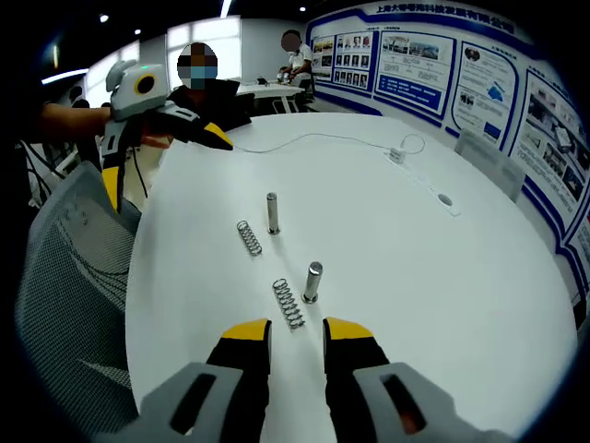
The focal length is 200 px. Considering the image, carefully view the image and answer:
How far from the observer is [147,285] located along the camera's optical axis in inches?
7.07

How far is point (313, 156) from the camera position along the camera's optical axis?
0.420 meters

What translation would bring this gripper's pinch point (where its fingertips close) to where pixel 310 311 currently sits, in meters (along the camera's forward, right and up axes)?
(0.055, 0.008, -0.021)

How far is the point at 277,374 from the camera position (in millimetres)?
134

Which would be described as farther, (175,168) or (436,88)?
(436,88)

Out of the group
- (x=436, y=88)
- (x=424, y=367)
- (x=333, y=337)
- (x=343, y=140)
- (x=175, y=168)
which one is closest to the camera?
(x=333, y=337)

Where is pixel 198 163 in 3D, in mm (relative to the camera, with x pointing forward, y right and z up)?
(394, -233, 150)

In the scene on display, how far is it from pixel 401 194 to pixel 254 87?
2.674m

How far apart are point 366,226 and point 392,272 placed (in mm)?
80

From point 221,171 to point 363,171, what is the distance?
297 mm

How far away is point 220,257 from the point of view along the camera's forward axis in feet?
0.721

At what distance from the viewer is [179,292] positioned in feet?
0.596

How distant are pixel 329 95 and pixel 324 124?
3.450 metres

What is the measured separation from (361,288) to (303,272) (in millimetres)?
67

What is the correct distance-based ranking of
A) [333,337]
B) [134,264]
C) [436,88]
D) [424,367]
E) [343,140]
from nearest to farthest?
[333,337] < [424,367] < [134,264] < [343,140] < [436,88]

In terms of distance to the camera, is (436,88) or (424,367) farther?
(436,88)

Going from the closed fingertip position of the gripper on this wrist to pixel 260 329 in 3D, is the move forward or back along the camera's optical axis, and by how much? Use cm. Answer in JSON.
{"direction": "back", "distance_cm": 3.3}

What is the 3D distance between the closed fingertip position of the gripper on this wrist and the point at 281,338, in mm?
56

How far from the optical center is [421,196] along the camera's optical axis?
33.9 centimetres

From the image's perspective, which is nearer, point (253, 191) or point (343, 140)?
point (253, 191)

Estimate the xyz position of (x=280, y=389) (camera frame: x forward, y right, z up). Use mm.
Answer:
(124, -15, -138)

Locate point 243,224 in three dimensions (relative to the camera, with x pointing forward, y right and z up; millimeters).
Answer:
(249, -72, 5)

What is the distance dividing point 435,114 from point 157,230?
2.479 metres

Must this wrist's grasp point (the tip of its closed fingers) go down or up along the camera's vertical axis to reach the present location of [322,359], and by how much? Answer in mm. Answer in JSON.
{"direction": "down", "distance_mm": 57}

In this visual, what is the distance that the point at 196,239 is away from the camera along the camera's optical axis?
0.778ft

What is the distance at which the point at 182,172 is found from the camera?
0.370 metres

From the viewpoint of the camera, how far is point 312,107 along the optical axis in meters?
3.909
